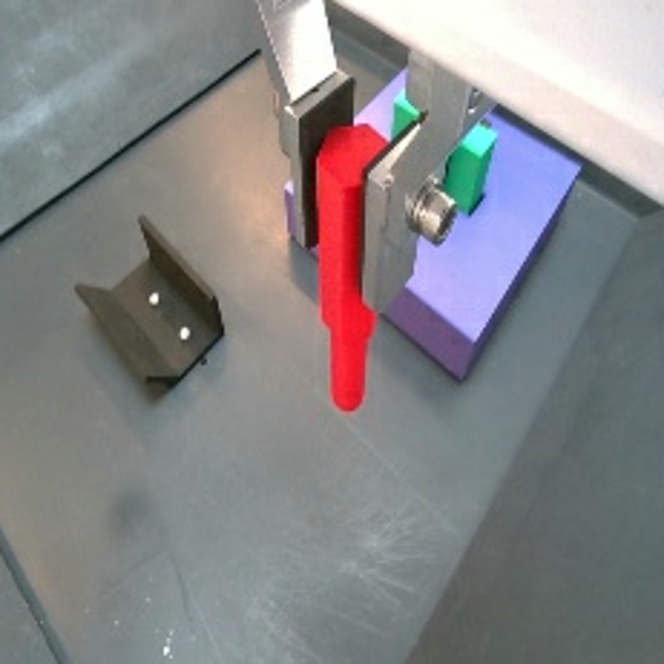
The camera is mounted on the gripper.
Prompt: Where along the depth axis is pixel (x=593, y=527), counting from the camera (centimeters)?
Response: 29.9 centimeters

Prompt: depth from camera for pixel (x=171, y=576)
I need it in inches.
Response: 13.9 inches

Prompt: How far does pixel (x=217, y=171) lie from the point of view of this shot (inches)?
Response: 22.4 inches

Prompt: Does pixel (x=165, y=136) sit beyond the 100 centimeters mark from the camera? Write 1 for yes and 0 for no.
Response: 0

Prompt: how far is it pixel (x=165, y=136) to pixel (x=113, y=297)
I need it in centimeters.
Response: 21.5 centimeters

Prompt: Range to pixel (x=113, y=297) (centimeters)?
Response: 46.7 centimeters

